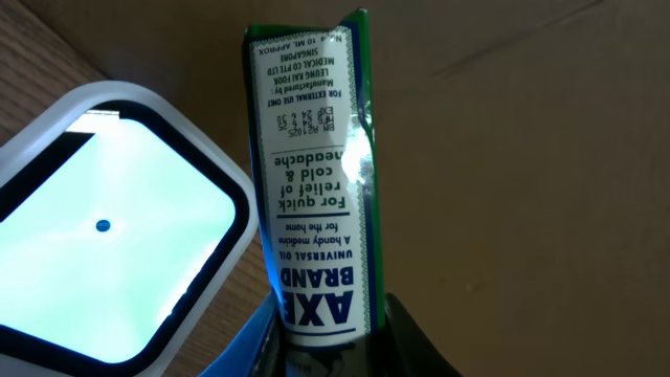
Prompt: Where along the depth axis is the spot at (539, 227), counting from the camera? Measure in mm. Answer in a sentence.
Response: In this image, the depth of the spot at (539, 227) is roughly 218mm.

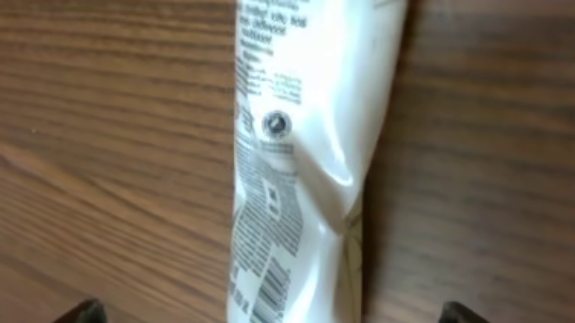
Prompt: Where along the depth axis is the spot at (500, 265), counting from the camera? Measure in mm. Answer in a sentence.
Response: In this image, the depth of the spot at (500, 265) is roughly 174mm.

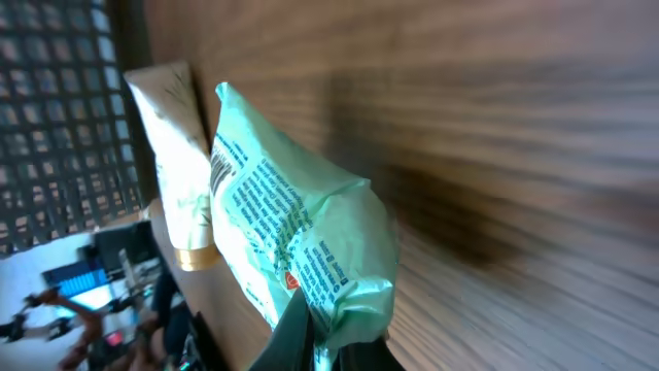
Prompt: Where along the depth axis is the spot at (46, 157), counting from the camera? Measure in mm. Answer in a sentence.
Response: In this image, the depth of the spot at (46, 157) is roughly 427mm.

